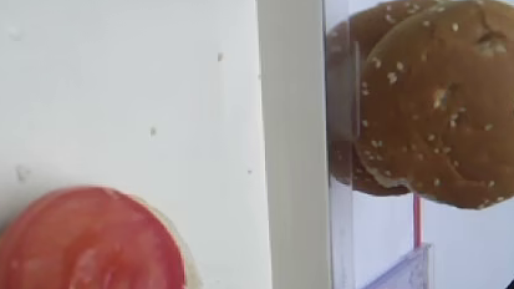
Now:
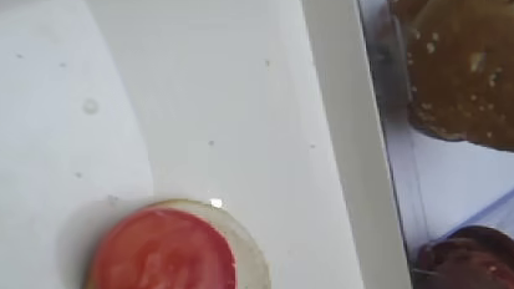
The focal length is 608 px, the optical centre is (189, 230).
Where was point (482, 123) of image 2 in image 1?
[432, 169]
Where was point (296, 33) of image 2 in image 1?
[248, 33]
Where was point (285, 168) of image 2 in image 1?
[222, 188]
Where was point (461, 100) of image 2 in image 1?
[416, 139]
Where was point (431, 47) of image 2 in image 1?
[393, 78]
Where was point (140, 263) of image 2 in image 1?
[67, 262]
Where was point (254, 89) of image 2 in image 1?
[203, 81]
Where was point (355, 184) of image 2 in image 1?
[285, 225]
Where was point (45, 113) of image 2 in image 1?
out of view
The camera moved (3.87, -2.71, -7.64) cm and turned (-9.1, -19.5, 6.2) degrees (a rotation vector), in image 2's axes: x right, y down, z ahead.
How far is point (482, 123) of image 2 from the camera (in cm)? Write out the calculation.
Same point in image 1: (432, 169)
Lens distortion: small
With the camera's turn undone = (432, 169) rotated by (9.1, 19.5, -6.2) degrees = (722, -6)
Shift in x = 722 − 482 = 240 px
Pixels from centre = 722 − 189 = 533 px
Depth = (focal length × move right − pixels from centre × move ahead) / shift = (608 × 3.87 − 533 × (-7.64)) / 240 = (2352.96 − (-4072.12)) / 240 = 6425.08 / 240 = 26.8 cm
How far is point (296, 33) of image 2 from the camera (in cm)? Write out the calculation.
Same point in image 1: (248, 33)
Lens distortion: small
With the camera's turn undone = (248, 33) rotated by (9.1, 19.5, -6.2) degrees = (454, -125)
Shift in x = 454 − 296 = 158 px
Pixels from centre = 454 − 189 = 265 px
Depth = (focal length × move right − pixels from centre × move ahead) / shift = (608 × 3.87 − 265 × (-7.64)) / 158 = (2352.96 − (-2024.6)) / 158 = 4377.56 / 158 = 27.7 cm
